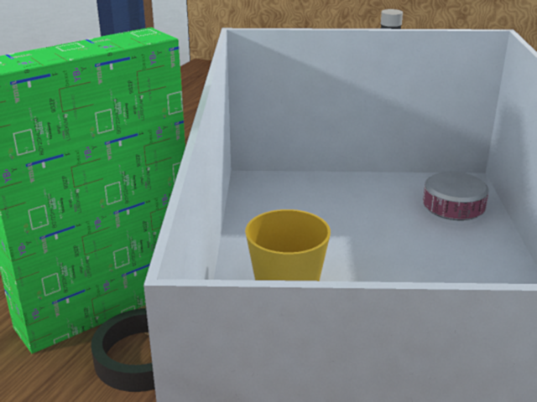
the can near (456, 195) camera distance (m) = 0.920
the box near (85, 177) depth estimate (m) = 0.665
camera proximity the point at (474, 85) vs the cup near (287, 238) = cup near (287, 238)
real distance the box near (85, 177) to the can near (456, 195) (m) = 0.494
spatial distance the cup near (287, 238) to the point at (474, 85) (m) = 0.393
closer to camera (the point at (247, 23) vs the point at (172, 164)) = point at (172, 164)
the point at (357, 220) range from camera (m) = 0.932
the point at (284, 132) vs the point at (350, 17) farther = point at (350, 17)
